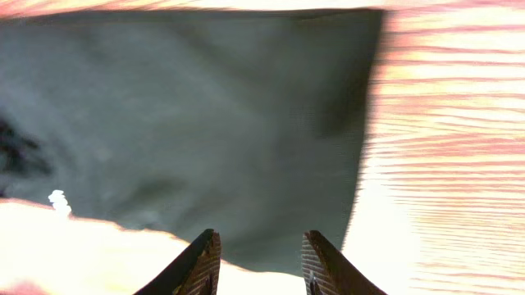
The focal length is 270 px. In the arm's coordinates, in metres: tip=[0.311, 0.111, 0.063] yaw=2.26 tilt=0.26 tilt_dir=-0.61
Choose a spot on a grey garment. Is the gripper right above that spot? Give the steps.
Grey garment: at (189, 110)
Spot straight below the gripper: (292, 148)
Error right in the picture ≈ -0.067 m
Error up in the picture ≈ 0.016 m
Picture right, in the arm's axes = (cos(yaw), sin(yaw)) = (cos(2.26), sin(2.26)) = (-0.636, 0.772)
Picture up, in the arm's axes = (-sin(yaw), cos(yaw)) = (-0.772, -0.636)
Move = error right × picture right + error up × picture up = -0.067 × (-0.636, 0.772) + 0.016 × (-0.772, -0.636) = (0.030, -0.062) m
New position = tip + move = (0.311, 0.111) + (0.030, -0.062) = (0.341, 0.049) m
Length of the move = √(0.030² + (-0.062)²) = 0.069 m
Lined up (within 0.02 m)? 0.069 ≥ 0.02, so no
